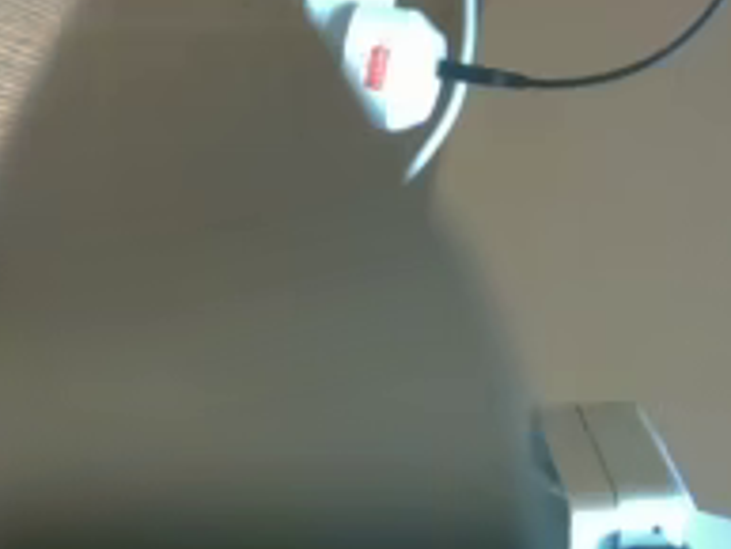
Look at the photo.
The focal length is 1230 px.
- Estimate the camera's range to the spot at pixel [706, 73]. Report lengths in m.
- 0.891 m.
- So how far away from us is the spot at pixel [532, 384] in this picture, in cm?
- 93.0 cm.
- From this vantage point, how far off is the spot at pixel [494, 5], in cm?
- 91.6 cm.
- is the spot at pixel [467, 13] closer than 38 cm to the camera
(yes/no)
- No.
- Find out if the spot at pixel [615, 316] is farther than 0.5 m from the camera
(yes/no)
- Yes.
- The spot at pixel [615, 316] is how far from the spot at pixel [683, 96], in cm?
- 15.7 cm.
